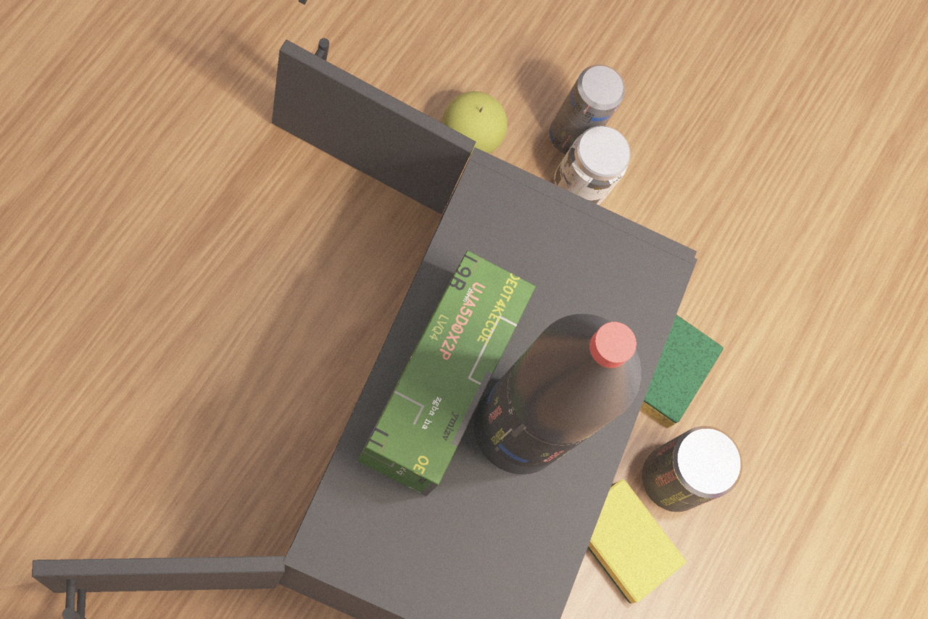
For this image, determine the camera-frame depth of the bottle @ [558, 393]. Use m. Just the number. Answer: 1.00
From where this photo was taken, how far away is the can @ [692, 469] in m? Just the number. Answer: 1.34
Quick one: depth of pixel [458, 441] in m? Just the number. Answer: 1.16
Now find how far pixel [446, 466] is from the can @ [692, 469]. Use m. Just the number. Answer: 0.31
